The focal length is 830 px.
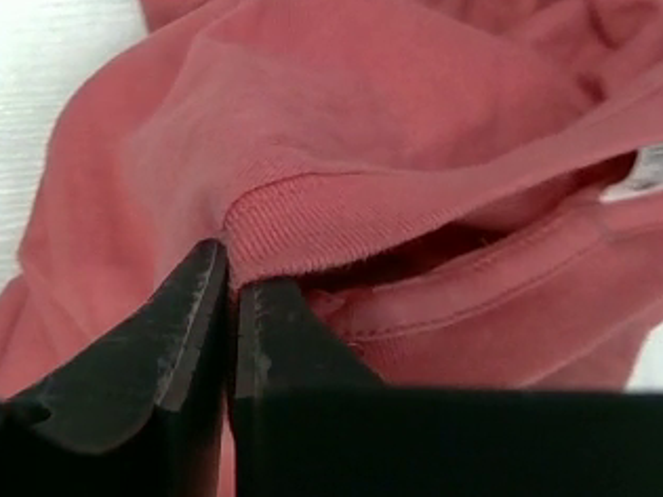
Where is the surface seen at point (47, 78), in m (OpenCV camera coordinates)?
(-0.097, -0.058, 0.270)

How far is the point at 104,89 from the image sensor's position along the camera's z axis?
232mm

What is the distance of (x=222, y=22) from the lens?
0.244 m

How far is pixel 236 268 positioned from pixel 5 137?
17.6 centimetres

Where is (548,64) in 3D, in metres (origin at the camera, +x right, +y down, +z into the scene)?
(0.066, -0.057, 0.253)

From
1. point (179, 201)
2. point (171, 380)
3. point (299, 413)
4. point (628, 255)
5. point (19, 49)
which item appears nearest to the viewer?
point (299, 413)

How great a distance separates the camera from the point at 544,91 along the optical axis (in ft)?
0.811

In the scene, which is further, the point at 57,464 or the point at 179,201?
the point at 179,201

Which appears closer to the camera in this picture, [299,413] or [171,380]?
[299,413]

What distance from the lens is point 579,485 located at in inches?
1.36

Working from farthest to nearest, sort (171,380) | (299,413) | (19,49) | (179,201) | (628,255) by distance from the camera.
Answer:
(19,49)
(628,255)
(179,201)
(171,380)
(299,413)

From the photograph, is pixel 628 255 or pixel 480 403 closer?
pixel 480 403

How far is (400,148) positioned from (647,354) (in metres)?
0.168

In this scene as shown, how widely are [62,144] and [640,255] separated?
0.537ft

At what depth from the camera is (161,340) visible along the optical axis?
0.317ft

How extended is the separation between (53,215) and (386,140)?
95 millimetres

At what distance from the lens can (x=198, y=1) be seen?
270 millimetres

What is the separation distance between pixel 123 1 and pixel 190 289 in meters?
0.187

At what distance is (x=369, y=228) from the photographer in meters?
0.145

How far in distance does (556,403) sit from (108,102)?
0.213m

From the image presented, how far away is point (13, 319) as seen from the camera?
267 mm

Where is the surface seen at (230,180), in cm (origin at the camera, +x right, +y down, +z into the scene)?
(-1.8, -1.2, 14.7)

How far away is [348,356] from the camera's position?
0.308 ft
